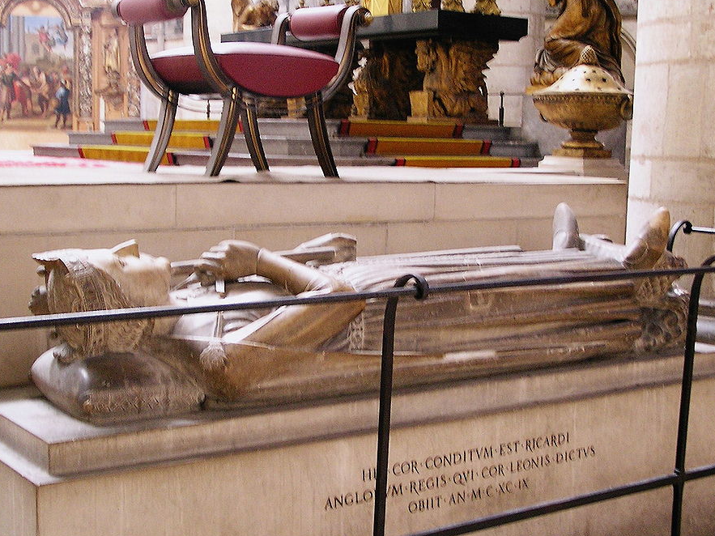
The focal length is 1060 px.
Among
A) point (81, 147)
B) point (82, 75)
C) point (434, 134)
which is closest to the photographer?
point (81, 147)

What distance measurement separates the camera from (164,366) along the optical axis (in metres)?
2.82

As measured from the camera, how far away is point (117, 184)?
3598 millimetres

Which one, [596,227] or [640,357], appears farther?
[596,227]

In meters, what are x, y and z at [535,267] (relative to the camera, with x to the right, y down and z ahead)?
(0.57, 0.00, 3.42)

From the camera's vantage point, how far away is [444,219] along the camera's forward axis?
174 inches

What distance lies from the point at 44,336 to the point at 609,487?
1.87 metres

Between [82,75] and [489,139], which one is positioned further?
[82,75]

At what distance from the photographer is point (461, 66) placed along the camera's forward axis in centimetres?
878

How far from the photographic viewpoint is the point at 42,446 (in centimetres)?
251

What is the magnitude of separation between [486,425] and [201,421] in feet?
2.95

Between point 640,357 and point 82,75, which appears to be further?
point 82,75

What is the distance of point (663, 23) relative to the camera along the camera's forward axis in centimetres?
475

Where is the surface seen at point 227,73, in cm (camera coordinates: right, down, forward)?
(-55, -82, 449)

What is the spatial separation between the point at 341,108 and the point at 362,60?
10.00 ft

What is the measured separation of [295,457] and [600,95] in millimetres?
3665

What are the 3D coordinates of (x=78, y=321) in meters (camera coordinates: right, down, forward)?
(-0.49, 0.09, 1.84)

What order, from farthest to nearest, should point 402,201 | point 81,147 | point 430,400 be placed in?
point 81,147
point 402,201
point 430,400

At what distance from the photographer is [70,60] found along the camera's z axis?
17026 millimetres

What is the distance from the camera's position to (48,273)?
277 cm

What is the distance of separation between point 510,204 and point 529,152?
436cm

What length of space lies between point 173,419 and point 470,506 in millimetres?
959

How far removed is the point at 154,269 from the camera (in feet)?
9.16
